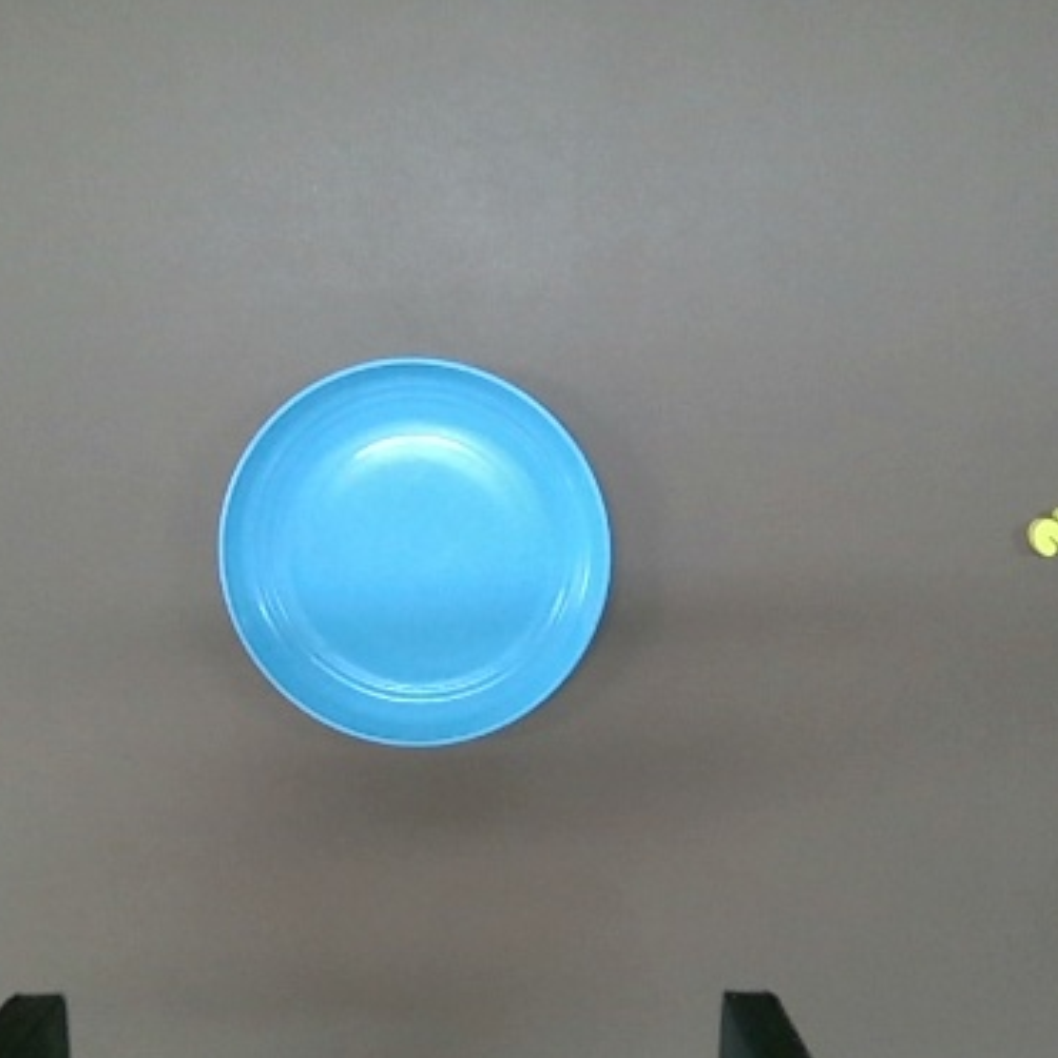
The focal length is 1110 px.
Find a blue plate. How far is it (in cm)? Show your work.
Pixel: (417, 548)
Opposite edges: (218, 553), (611, 553)
Size in the image = 611 - 218 = 393 px
Real size ≈ 19.7 cm
Distance from the camera = focal length * real size / size in the image = 1110 * 19.7 / 393 = 55.6 cm
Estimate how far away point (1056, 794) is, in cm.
59.1
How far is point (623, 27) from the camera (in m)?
0.525
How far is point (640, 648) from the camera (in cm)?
58.4
